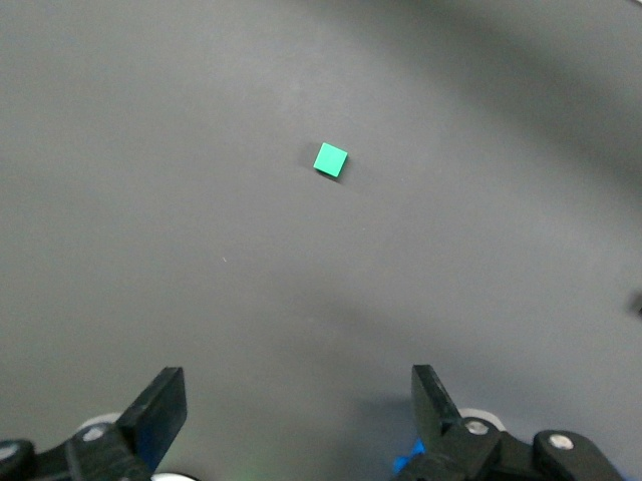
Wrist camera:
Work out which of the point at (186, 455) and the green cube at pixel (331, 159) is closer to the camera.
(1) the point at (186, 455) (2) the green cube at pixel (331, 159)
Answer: (2) the green cube at pixel (331, 159)
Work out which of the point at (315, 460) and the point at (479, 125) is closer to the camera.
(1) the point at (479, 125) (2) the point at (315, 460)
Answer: (1) the point at (479, 125)
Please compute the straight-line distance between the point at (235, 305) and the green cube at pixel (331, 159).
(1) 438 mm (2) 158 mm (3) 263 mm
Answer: (3) 263 mm
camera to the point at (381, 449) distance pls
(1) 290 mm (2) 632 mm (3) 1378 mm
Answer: (2) 632 mm
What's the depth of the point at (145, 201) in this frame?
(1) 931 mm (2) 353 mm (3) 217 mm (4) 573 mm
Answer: (4) 573 mm
